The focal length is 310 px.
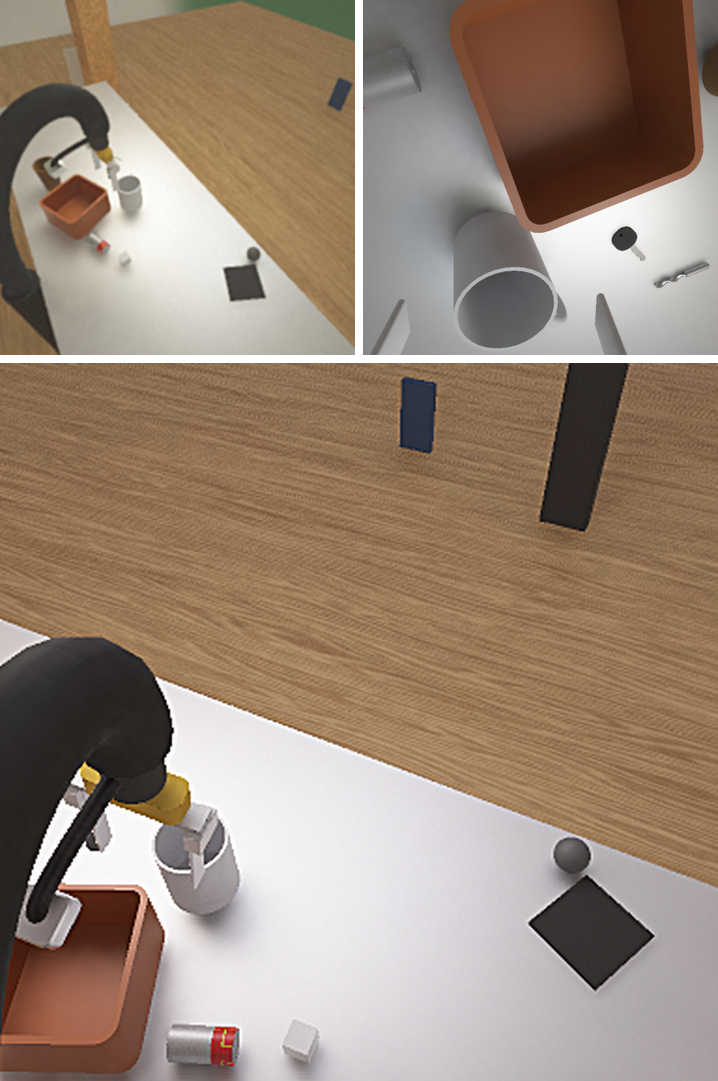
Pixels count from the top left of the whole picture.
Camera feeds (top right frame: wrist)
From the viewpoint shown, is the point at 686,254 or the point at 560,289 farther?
the point at 686,254

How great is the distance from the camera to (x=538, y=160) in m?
0.286

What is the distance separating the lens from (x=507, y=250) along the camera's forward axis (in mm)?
237

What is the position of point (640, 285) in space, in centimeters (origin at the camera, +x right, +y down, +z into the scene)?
(12.0, 13.1, 38.2)

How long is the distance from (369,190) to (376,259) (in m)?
0.069

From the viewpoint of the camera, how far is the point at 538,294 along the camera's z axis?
27.4 cm

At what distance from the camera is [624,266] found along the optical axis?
36.4 cm

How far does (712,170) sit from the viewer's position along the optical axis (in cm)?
34.6

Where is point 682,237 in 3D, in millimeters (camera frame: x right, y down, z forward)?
(164, 70, 370)

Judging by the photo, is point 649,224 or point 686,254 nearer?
point 649,224

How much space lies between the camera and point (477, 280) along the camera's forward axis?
0.216 meters

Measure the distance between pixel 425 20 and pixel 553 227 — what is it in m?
0.180

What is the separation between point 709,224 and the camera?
37.4cm

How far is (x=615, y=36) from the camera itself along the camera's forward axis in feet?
0.866

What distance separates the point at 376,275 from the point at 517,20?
260mm
